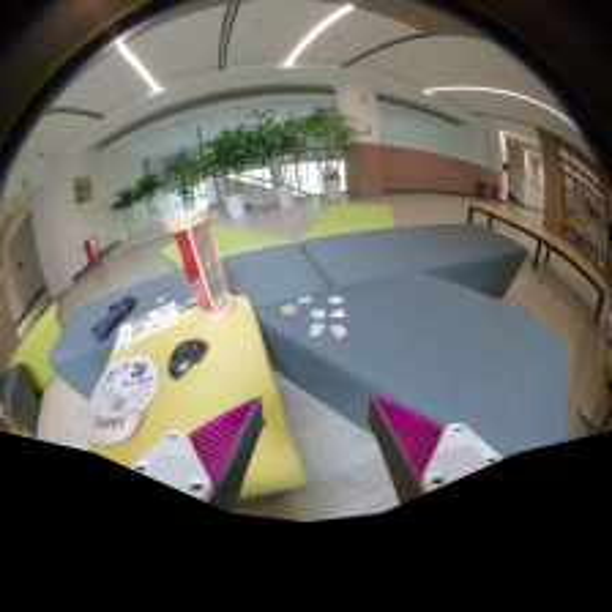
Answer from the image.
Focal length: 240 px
(1) What's the range from the camera to point 269,501 in centimetres?
Solution: 38.0
(2) Give me the range from the camera to point 427,230. Measure in centimetres.
Solution: 110.3
(3) I need the actual distance from point 402,236 to point 198,394, not the on-screen one. Measure in centimetres.
Solution: 106.2
(4) From point 151,443, how far is point 441,293 in centimetres?
Solution: 76.5
